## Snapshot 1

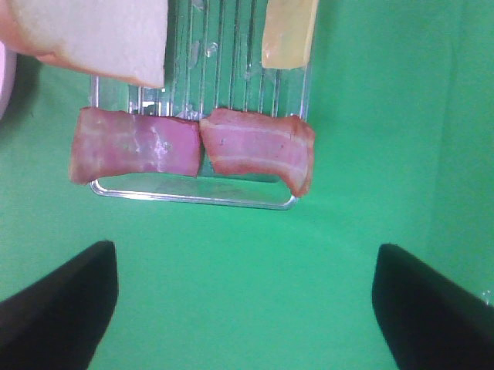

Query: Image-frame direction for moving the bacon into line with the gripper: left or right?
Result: Right
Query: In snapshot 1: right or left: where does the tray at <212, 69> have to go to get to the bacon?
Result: Left
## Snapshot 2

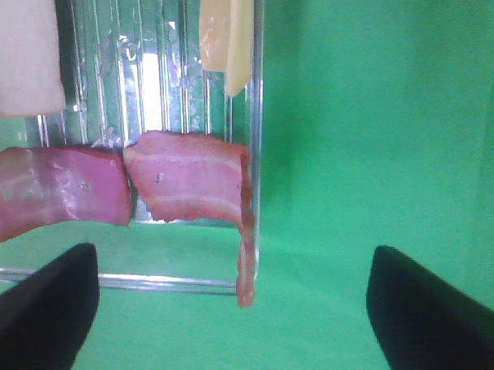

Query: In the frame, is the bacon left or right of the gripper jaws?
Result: Left
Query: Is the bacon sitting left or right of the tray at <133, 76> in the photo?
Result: Left
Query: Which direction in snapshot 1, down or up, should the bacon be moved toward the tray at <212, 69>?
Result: Up
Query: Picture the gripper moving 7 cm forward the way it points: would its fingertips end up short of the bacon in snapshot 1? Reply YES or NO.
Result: YES
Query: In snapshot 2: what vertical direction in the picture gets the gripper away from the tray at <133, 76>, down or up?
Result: Down
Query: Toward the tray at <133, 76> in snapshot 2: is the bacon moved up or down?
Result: Up
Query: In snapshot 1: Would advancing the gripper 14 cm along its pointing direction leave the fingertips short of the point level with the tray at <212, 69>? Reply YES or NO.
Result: YES
